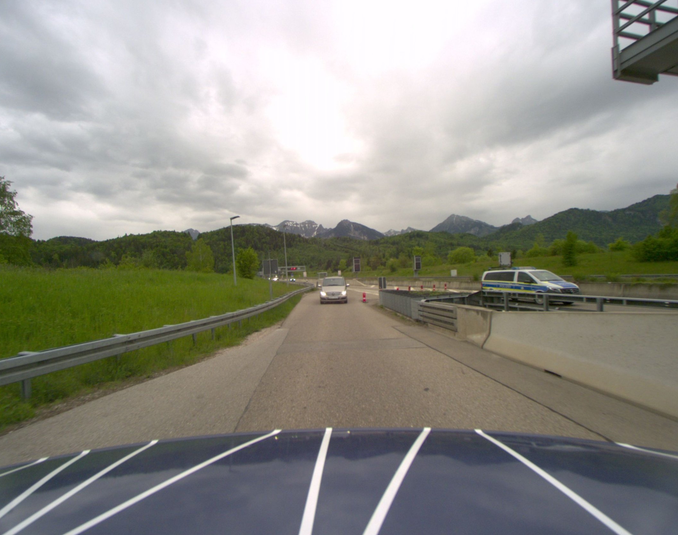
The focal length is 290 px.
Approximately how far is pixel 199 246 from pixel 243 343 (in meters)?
54.9

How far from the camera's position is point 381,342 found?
7813mm

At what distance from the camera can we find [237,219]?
78.7 feet

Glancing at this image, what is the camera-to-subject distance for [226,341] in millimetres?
7965

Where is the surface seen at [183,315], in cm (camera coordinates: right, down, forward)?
(-566, 177, 1025)

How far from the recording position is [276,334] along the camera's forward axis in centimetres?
960

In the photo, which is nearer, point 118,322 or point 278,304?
point 118,322

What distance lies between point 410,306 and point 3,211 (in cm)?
3897

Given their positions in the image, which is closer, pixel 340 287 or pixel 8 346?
pixel 8 346

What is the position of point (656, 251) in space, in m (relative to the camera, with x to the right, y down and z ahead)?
(38.15, -1.80, 36.57)

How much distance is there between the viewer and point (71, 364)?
13.0 ft

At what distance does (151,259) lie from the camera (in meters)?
34.2

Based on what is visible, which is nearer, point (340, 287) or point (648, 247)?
point (340, 287)

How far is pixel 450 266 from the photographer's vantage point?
7181cm

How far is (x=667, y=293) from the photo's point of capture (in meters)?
15.9

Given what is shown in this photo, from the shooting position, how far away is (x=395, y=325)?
1063cm

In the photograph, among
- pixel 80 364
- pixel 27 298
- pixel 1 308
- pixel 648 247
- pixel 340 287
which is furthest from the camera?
pixel 648 247

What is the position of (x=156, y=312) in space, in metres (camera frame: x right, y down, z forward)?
(-6.45, 1.58, 9.95)

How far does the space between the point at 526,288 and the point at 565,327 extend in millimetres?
12996

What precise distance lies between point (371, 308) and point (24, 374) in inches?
589

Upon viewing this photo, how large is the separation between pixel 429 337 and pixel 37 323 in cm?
960

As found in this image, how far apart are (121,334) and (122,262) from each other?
3177 centimetres

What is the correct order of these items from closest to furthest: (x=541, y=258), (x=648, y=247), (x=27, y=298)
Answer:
(x=27, y=298)
(x=648, y=247)
(x=541, y=258)
